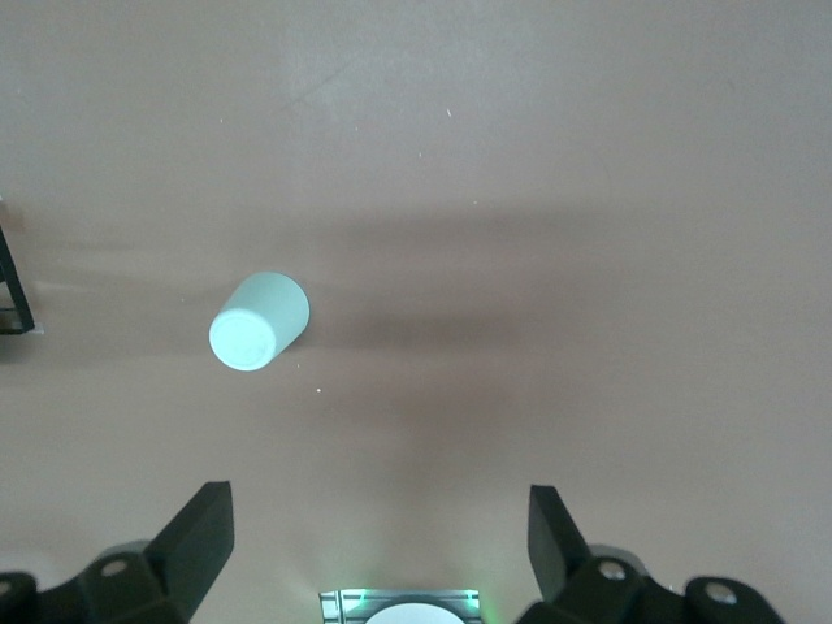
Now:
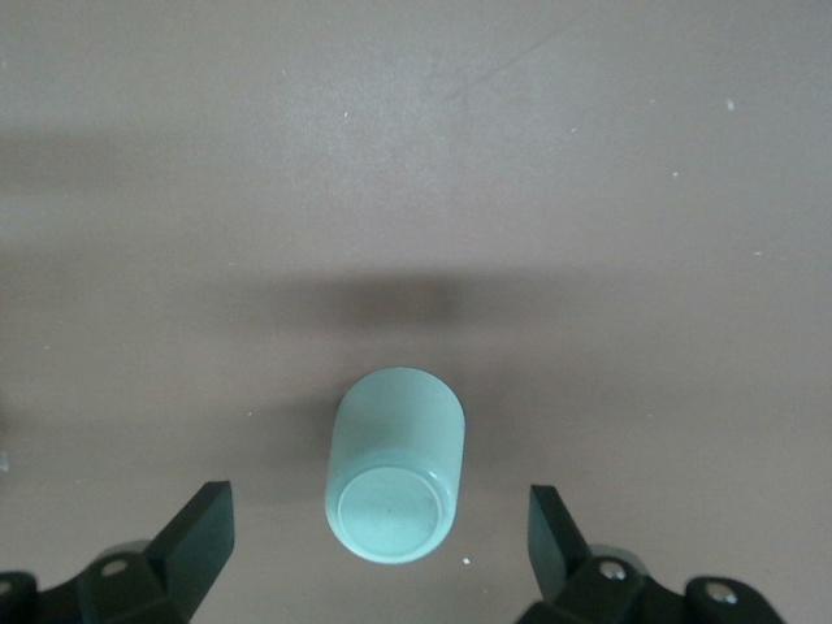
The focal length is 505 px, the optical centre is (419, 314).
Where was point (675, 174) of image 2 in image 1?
[422, 156]
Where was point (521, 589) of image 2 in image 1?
[354, 409]
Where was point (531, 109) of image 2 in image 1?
[332, 117]
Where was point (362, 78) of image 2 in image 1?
[230, 99]
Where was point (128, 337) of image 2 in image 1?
[107, 254]
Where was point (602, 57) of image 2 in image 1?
[372, 86]
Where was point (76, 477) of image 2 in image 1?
[84, 338]
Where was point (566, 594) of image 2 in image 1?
on the gripper
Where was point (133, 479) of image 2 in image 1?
[118, 339]
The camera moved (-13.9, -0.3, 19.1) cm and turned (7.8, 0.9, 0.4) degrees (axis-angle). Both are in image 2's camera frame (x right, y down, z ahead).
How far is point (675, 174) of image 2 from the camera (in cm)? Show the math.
Match in image 1: (422, 156)
Lens distortion: small
With the camera's turn undone = (422, 156) rotated by (-7.8, -0.9, -0.4) degrees = (413, 229)
Shift in x = 413 - 675 = -262 px
Pixels from centre = 413 - 419 = -6 px
Depth = (focal length * move right - pixels from centre * move ahead) / shift = (505 * (-13.9) - (-6) * 19.1) / (-262) = (-7019.5 - (-114.6)) / (-262) = -6904.9 / (-262) = 26.4 cm
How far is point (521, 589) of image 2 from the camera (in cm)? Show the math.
Match in image 1: (354, 409)
Lens distortion: small
With the camera's turn undone = (354, 409) rotated by (-7.8, -0.9, -0.4) degrees = (344, 483)
Shift in x = 344 - 521 = -177 px
Pixels from centre = 344 - 419 = -75 px
Depth = (focal length * move right - pixels from centre * move ahead) / shift = (505 * (-13.9) - (-75) * 19.1) / (-177) = (-7019.5 - (-1432.5)) / (-177) = -5587 / (-177) = 31.6 cm
